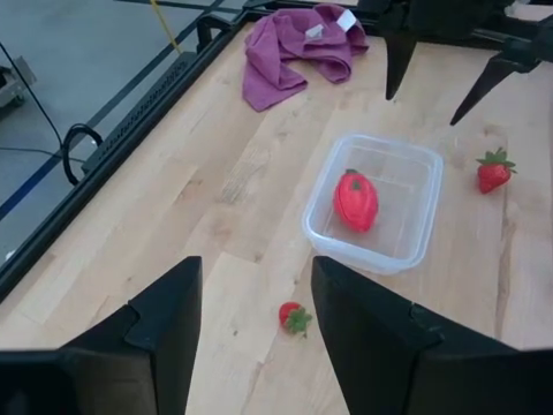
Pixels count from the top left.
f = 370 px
1. Which would survive longer if the image were gradually cropped from the left: the red fruit at (355, 194) or the small strawberry at (495, 171)?
The small strawberry.
2. If the red fruit at (355, 194) stays put and the small strawberry at (495, 171) is nudged so they separate, which way is the small strawberry at (495, 171) nudged, right or left, as the camera sees it?
Right.
